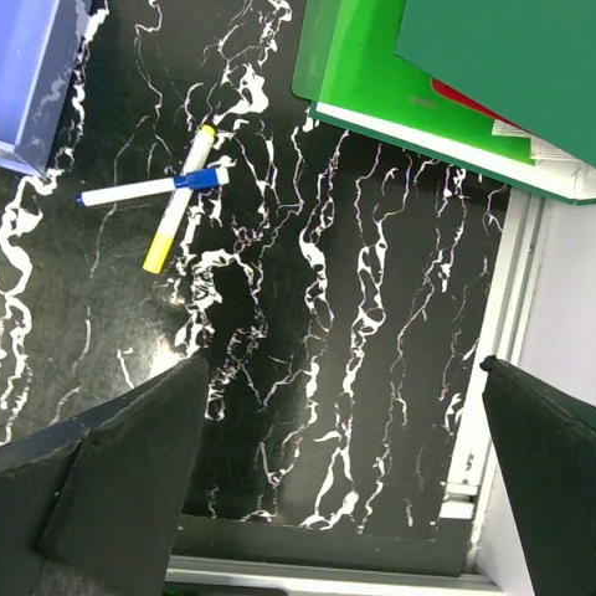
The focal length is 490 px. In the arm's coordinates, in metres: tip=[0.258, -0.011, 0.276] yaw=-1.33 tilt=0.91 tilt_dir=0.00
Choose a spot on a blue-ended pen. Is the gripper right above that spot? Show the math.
Blue-ended pen: pixel (214, 176)
Where the gripper would land: (250, 329)
Gap right in the picture ≈ -0.030 m
Gap up in the picture ≈ 0.118 m
Picture right, in the arm's axes = (cos(yaw), sin(yaw)) = (cos(-1.33), sin(-1.33)) = (0.238, -0.971)
Picture up, in the arm's axes = (-sin(yaw), cos(yaw)) = (0.971, 0.238)
Move = gap right × picture right + gap up × picture up = -0.030 × (0.238, -0.971) + 0.118 × (0.971, 0.238) = (0.107, 0.057) m
New position = tip + move = (0.258, -0.011) + (0.107, 0.057) = (0.365, 0.046) m
Distance to move = √(0.107² + 0.057²) = 0.121 m
Lined up (within 0.02 m)? 0.121 ≥ 0.02, so no
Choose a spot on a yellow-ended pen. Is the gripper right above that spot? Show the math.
Yellow-ended pen: pixel (203, 142)
Where the gripper would land: (250, 329)
Gap right in the picture ≈ -0.038 m
Gap up in the picture ≈ 0.149 m
Picture right, in the arm's axes = (cos(yaw), sin(yaw)) = (cos(-1.33), sin(-1.33)) = (0.238, -0.971)
Picture up, in the arm's axes = (-sin(yaw), cos(yaw)) = (0.971, 0.238)
Move = gap right × picture right + gap up × picture up = -0.038 × (0.238, -0.971) + 0.149 × (0.971, 0.238) = (0.136, 0.072) m
New position = tip + move = (0.258, -0.011) + (0.136, 0.072) = (0.394, 0.061) m
Distance to move = √(0.136² + 0.072²) = 0.154 m
Lined up (within 0.02 m)? 0.154 ≥ 0.02, so no
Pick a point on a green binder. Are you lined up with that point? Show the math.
Green binder: pixel (573, 71)
Where the gripper would land: (250, 329)
Gap right in the picture ≈ 0.233 m
Gap up in the picture ≈ 0.199 m
Picture right, in the arm's axes = (cos(yaw), sin(yaw)) = (cos(-1.33), sin(-1.33)) = (0.238, -0.971)
Picture up, in the arm's axes = (-sin(yaw), cos(yaw)) = (0.971, 0.238)
Move = gap right × picture right + gap up × picture up = 0.233 × (0.238, -0.971) + 0.199 × (0.971, 0.238) = (0.249, -0.179) m
New position = tip + move = (0.258, -0.011) + (0.249, -0.179) = (0.507, -0.190) m
Distance to move = √(0.249² + (-0.179)²) = 0.307 m
Lined up (within 0.02 m)? 0.307 ≥ 0.02, so no
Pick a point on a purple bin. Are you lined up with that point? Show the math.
Purple bin: pixel (10, 49)
Where the gripper would land: (250, 329)
Gap right in the picture ≈ -0.171 m
Gap up in the picture ≈ 0.205 m
Picture right, in the arm's axes = (cos(yaw), sin(yaw)) = (cos(-1.33), sin(-1.33)) = (0.238, -0.971)
Picture up, in the arm's axes = (-sin(yaw), cos(yaw)) = (0.971, 0.238)
Move = gap right × picture right + gap up × picture up = -0.171 × (0.238, -0.971) + 0.205 × (0.971, 0.238) = (0.158, 0.215) m
New position = tip + move = (0.258, -0.011) + (0.158, 0.215) = (0.416, 0.204) m
Distance to move = √(0.158² + 0.215²) = 0.267 m
Lined up (within 0.02 m)? 0.267 ≥ 0.02, so no
